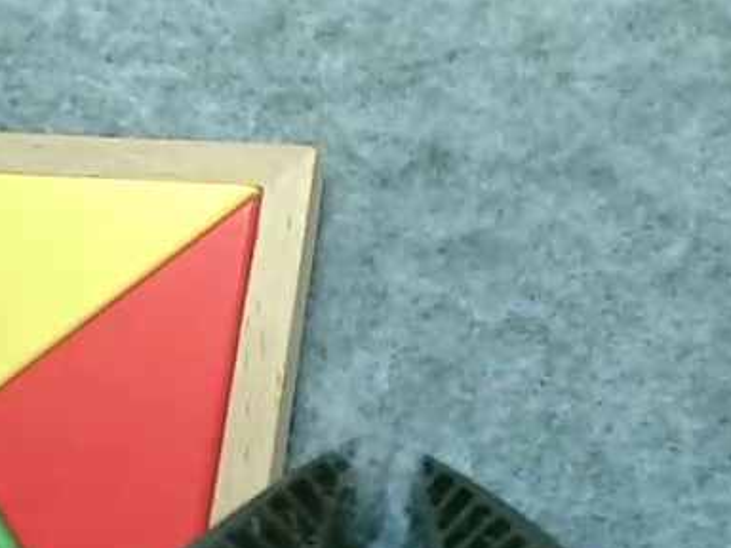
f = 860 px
Input: Find the distance between point (581, 543) and the camera. Give it in cm.
Output: 14.6cm from the camera.
Input: How much larger is the depth of point (410, 2) than that of point (233, 501)? Give it in cm.
Output: My estimate is 4.3cm.
Input: How much is the distance from point (410, 2) to point (598, 99)? Give it in cm.
Output: I get 4.7cm.
Input: Depth to point (151, 480), please. Give it in cm.
Output: 15.1cm from the camera.
Input: In this image, is point (661, 383) over 11cm away from the camera? (yes/no)
Output: Yes.
Input: Tell me the distance between the camera and point (533, 120). Give it in cm.
Output: 17.6cm or so.
Input: I'm wondering how far point (151, 480) is from point (661, 383). Give it in cm.
Output: It comes to 9.3cm.
Input: How far would I have to move to get from point (533, 120) to point (581, 543) in a straight line? Give it in cm.
Output: ~8.4cm
